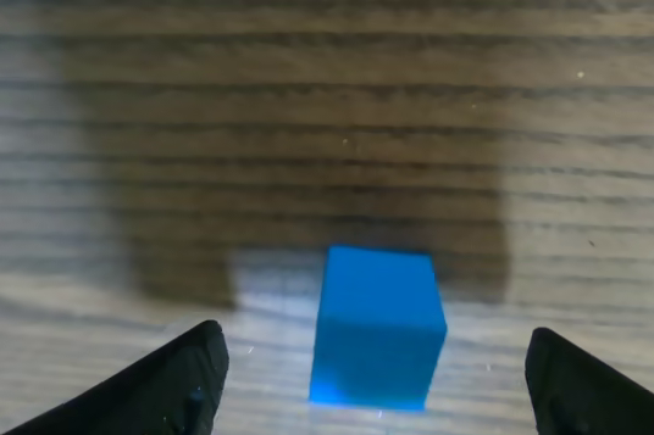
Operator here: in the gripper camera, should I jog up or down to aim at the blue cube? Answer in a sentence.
To be aimed dead at the blue cube, I should move in my camera view up.

